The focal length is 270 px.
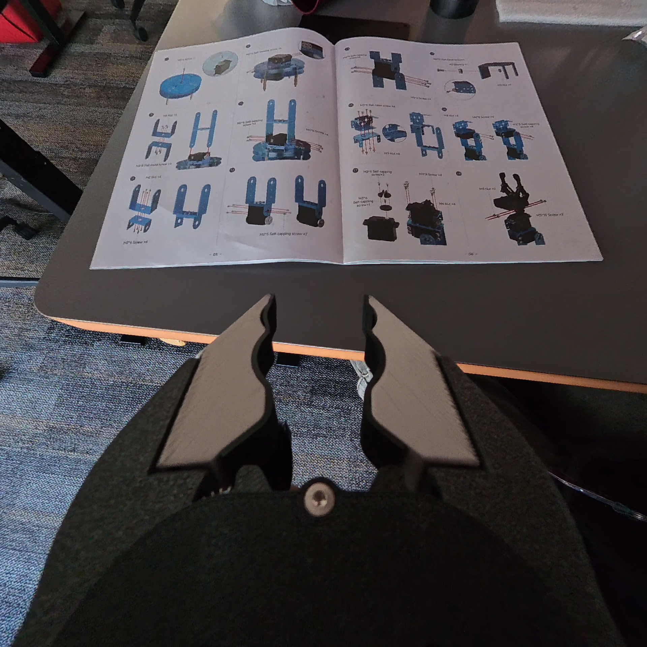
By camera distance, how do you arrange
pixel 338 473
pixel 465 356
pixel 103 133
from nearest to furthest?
pixel 465 356
pixel 338 473
pixel 103 133

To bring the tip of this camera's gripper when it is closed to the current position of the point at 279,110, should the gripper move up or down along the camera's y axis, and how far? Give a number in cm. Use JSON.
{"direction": "up", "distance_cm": 19.2}

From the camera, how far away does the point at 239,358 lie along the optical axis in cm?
9.1

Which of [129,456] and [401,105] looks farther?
[401,105]

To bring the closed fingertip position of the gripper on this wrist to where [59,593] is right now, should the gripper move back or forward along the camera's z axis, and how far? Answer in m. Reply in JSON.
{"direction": "back", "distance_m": 0.109}

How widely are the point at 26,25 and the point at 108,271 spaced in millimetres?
2511

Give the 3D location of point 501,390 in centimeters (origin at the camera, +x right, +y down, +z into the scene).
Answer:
(26.2, 9.9, 39.9)

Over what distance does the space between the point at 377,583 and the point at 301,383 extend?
911mm

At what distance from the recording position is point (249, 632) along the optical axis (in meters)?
0.037

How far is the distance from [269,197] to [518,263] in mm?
214

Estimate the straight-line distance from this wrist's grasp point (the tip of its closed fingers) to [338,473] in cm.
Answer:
84.5

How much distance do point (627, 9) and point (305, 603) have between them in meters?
0.617

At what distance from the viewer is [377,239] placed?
0.739 feet

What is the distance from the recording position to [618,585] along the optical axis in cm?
22.6

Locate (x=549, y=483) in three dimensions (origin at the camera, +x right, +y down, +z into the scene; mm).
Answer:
(48, 34, 58)

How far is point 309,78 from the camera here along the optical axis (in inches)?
10.89

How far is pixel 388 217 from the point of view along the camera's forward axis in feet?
0.759

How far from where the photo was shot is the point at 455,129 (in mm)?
268

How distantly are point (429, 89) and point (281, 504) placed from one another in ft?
1.263

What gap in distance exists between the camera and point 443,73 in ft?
0.965

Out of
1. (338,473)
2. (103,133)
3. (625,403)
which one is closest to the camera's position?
(625,403)

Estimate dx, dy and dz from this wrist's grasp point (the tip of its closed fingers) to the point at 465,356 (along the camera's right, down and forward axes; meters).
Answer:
(0.103, 0.038, 0.045)

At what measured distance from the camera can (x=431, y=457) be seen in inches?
2.47

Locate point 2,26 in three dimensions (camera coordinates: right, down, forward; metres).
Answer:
(-1.771, -1.639, 1.499)

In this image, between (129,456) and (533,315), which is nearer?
(129,456)

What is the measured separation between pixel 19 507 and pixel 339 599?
132.9cm

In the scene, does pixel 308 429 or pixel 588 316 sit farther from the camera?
pixel 308 429
